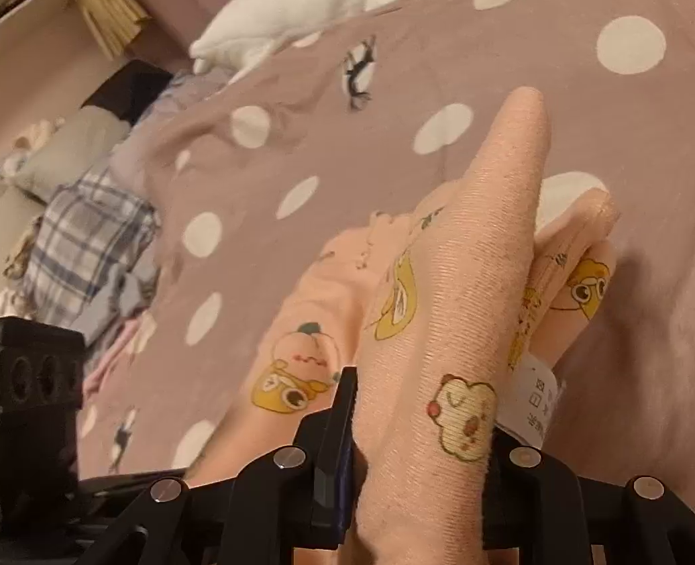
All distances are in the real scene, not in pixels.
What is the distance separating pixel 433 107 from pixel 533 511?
16.22 inches

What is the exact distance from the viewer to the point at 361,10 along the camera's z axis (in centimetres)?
55.5

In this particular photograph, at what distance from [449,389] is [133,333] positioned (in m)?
0.65

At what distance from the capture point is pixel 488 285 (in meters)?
0.07

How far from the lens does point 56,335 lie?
0.521 ft

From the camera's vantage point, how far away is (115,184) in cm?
102.1

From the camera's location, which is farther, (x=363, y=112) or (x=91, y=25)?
(x=91, y=25)

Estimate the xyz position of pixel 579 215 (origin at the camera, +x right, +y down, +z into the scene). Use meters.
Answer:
(0.078, -0.023, 0.124)

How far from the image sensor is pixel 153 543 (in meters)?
0.06

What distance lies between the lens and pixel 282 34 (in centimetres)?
60.1

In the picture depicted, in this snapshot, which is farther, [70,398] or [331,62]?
[331,62]

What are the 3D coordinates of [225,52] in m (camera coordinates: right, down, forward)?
(-0.233, -0.409, 0.646)

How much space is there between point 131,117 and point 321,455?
4.903ft

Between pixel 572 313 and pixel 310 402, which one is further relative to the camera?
pixel 310 402

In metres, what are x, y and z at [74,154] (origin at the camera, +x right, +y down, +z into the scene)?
(-0.926, -0.410, 1.120)

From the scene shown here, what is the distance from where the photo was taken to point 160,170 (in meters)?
0.72

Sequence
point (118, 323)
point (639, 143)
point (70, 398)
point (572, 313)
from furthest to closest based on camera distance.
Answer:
point (118, 323), point (639, 143), point (70, 398), point (572, 313)

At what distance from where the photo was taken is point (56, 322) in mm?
796

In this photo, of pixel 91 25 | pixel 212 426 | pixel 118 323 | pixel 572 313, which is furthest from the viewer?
pixel 91 25

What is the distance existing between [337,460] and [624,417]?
0.13 metres

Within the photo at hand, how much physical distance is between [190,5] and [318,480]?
1.71 meters

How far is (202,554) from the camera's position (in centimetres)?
6.7
